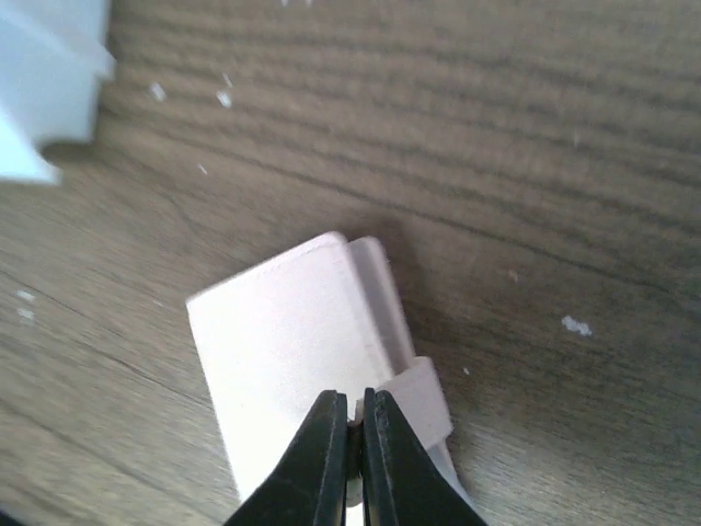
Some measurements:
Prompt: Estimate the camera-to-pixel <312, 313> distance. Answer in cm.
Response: That's 14.7 cm.

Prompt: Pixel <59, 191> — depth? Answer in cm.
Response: Depth: 19.3 cm.

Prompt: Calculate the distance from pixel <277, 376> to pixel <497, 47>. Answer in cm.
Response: Best guess: 14.2 cm.

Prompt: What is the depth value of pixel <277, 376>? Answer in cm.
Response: Maybe 14.9 cm.

